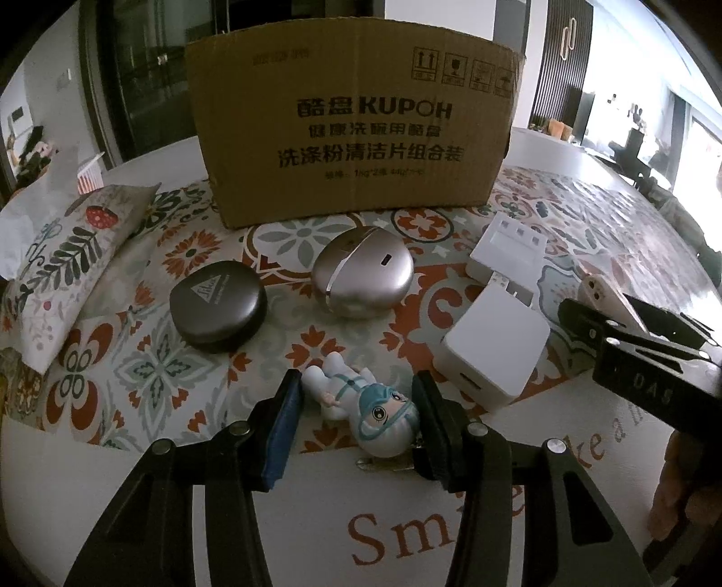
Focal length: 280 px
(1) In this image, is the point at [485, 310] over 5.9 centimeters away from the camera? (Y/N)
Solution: Y
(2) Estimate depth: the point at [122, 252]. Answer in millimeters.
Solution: 194 millimeters
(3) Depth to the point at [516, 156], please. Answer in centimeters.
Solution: 35.7 centimeters
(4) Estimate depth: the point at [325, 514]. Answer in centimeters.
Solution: 9.1 centimeters
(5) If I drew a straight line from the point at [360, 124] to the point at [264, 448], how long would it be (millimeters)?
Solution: 179 millimeters
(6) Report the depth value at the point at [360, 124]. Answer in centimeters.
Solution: 15.0 centimeters
